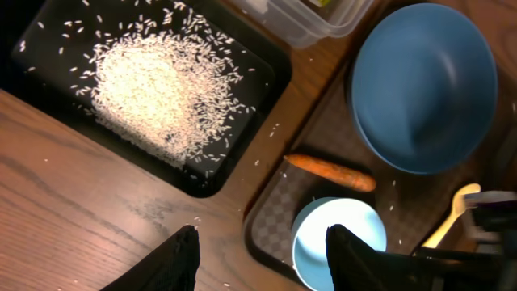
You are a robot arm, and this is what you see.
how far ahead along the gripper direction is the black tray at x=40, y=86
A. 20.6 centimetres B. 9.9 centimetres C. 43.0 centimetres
A. 20.6 centimetres
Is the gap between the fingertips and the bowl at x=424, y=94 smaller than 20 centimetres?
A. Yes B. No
B. No
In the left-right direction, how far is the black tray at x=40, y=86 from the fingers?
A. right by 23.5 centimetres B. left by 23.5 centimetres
B. left by 23.5 centimetres
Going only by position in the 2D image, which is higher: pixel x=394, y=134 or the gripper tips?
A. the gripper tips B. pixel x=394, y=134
B. pixel x=394, y=134
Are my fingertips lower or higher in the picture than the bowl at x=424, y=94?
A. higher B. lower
B. lower
